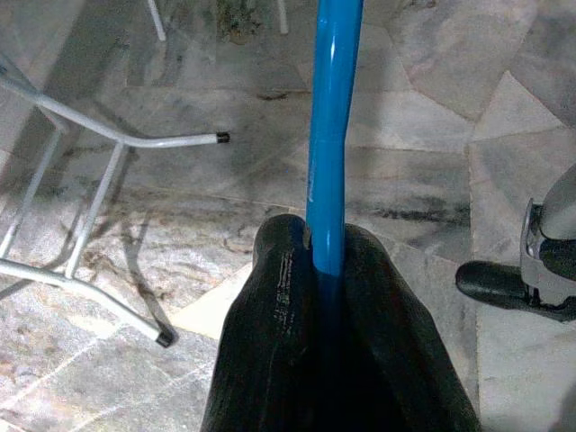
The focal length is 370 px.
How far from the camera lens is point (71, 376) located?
812 mm

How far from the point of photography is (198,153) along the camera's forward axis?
0.926 metres

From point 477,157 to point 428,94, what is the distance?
0.187 m

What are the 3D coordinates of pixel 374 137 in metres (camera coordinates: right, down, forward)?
(0.188, -0.176, 0.813)

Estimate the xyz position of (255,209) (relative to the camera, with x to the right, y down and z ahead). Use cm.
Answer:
(-8.0, -1.5, 82.7)

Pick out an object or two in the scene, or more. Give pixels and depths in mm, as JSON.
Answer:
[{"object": "blue bar", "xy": [329, 134], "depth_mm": 72}]

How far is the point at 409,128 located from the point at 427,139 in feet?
0.158

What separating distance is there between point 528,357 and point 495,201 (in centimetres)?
28.1

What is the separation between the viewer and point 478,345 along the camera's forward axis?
62.5 cm

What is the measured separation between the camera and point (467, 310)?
646 mm

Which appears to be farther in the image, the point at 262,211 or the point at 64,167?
the point at 64,167

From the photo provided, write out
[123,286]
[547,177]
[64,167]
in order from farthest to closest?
1. [64,167]
2. [123,286]
3. [547,177]

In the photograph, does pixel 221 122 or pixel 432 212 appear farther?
pixel 221 122

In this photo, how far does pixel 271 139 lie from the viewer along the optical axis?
88.0 cm

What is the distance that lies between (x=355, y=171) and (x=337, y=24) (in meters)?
0.742

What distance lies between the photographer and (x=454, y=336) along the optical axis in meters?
0.638

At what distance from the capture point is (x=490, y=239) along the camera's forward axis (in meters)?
0.676

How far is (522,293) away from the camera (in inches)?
23.37
